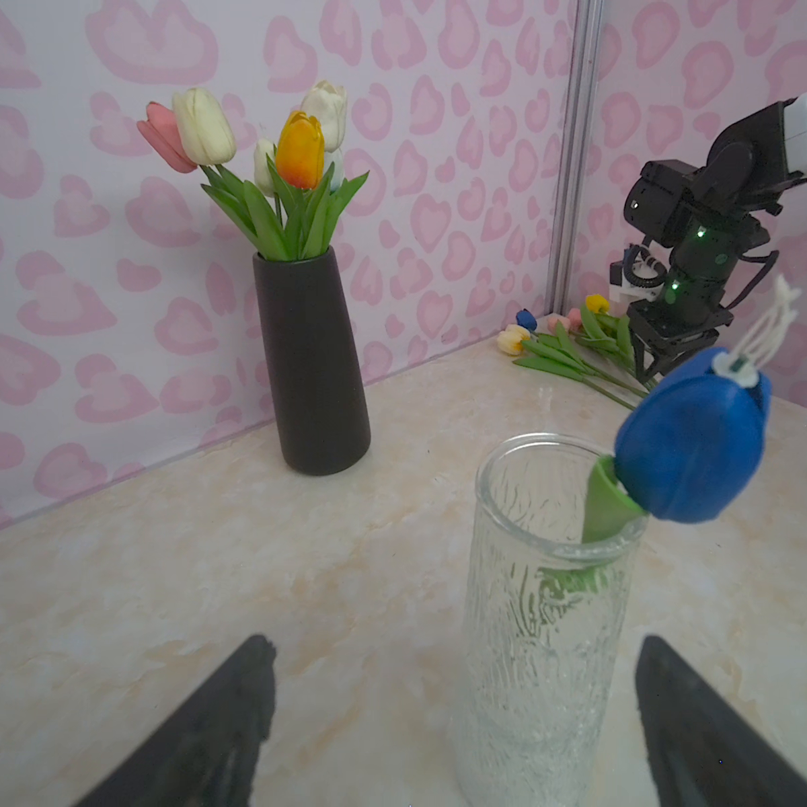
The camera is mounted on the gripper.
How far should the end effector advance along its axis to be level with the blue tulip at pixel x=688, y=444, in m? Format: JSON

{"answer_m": 0.029}

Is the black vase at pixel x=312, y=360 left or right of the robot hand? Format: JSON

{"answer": "left"}

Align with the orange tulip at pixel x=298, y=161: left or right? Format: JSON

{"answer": "left"}

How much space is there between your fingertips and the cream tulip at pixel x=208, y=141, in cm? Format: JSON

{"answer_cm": 35.2}

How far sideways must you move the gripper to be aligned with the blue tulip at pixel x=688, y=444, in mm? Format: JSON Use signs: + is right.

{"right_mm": 58}

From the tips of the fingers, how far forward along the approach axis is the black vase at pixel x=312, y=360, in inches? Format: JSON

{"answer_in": 13.2}

